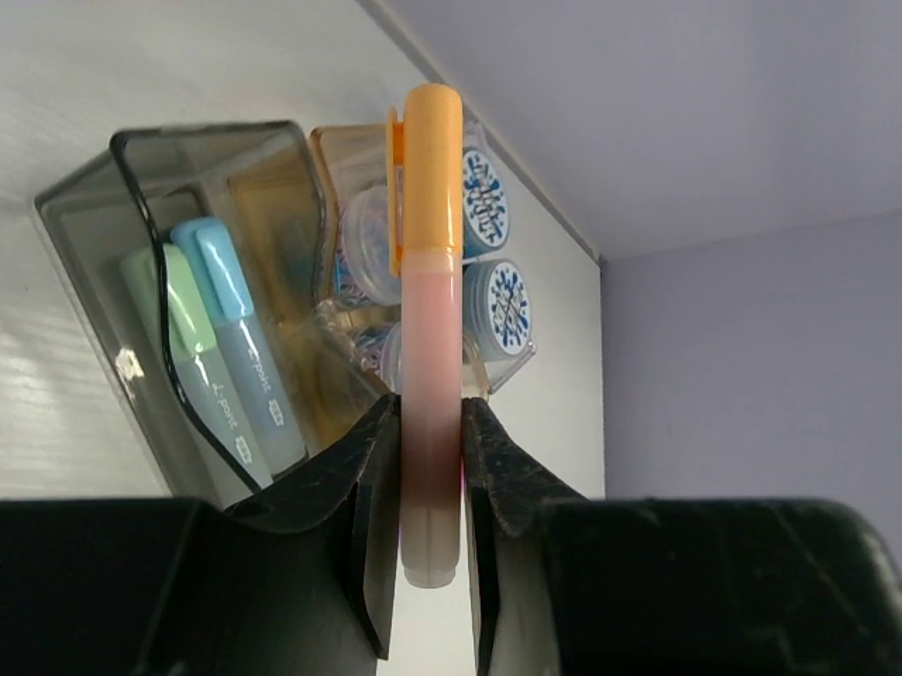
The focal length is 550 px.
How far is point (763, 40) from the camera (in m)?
0.430
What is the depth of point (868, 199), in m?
0.625
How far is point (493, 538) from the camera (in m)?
0.033
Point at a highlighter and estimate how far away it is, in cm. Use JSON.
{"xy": [202, 238], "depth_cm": 22.6}
